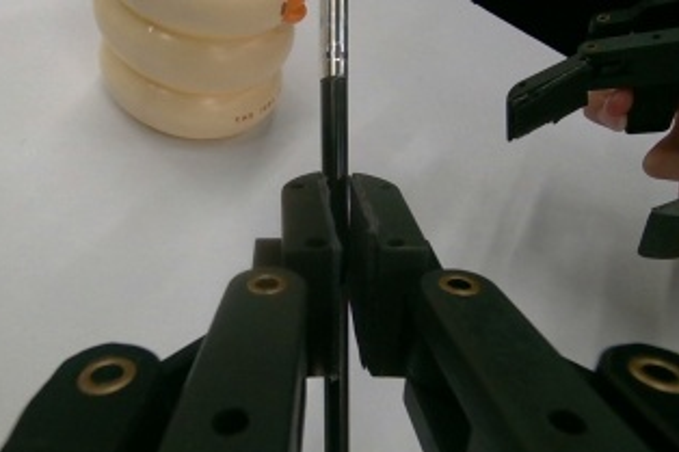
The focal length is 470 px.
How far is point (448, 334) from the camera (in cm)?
6.9
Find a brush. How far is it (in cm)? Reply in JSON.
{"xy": [334, 111], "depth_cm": 12.1}
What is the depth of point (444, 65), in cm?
37.7
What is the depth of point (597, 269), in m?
0.304
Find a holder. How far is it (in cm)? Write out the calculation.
Position in the image: (200, 65)
Edges: (102, 70), (282, 70)
Apparent span = 282 − 102 = 180 px
Real span ≈ 9.4 cm
Distance = focal length × real span / apparent span = 470 × 9.4 / 180 = 24.5 cm
